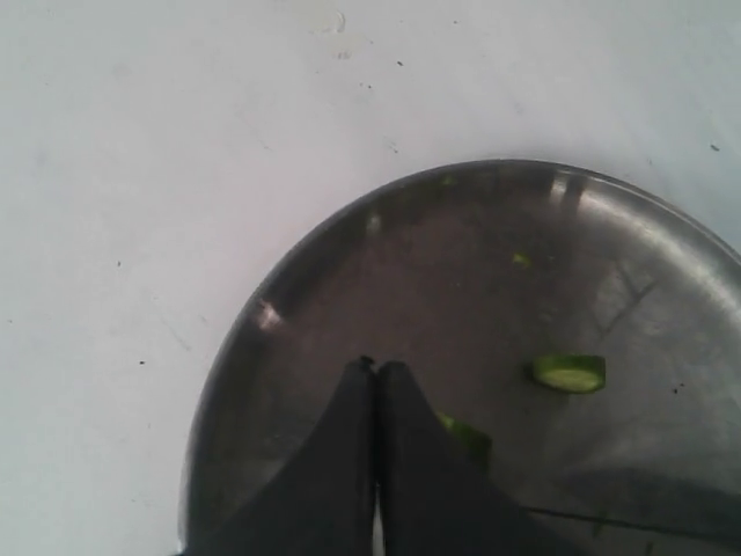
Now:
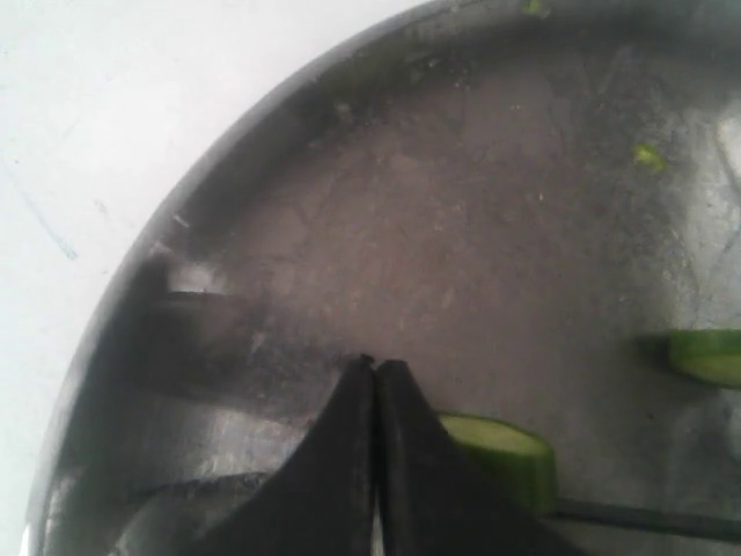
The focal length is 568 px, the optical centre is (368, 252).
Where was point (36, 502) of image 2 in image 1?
[182, 496]
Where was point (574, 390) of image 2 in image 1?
[479, 418]
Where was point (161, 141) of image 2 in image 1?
[238, 290]
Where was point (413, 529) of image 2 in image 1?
on the gripper
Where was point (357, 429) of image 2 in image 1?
on the gripper
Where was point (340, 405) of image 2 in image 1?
on the gripper
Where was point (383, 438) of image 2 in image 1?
on the gripper
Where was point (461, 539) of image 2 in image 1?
on the gripper
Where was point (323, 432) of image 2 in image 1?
on the gripper
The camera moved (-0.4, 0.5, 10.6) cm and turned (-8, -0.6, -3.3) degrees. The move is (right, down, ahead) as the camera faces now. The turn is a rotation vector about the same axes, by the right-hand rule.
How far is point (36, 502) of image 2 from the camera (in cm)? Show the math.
Same point in image 1: (182, 496)
Lens distortion: small
With the camera's turn undone = (182, 496) rotated by (8, 0.6, 3.3) degrees = (186, 396)
Parallax in x = 186 - 36 = 150 px
Pixels from centre = 186 - 368 = -182 px
Depth = (focal length · move right - pixels from centre · move ahead) / parallax = (568 · (-0.4) - (-182) · 10.6) / 150 = (-227.2 - (-1929.2)) / 150 = 1702 / 150 = 11.3 cm
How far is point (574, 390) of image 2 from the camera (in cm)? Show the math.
Same point in image 1: (479, 418)
Lens distortion: small
With the camera's turn undone = (479, 418) rotated by (8, 0.6, 3.3) degrees = (474, 341)
Parallax in x = 474 - 574 = -100 px
Pixels from centre = 474 - 368 = 106 px
Depth = (focal length · move right - pixels from centre · move ahead) / parallax = (568 · (-0.4) - 106 · 10.6) / (-100) = (-227.2 - 1123.6) / (-100) = -1350.8 / (-100) = 13.5 cm
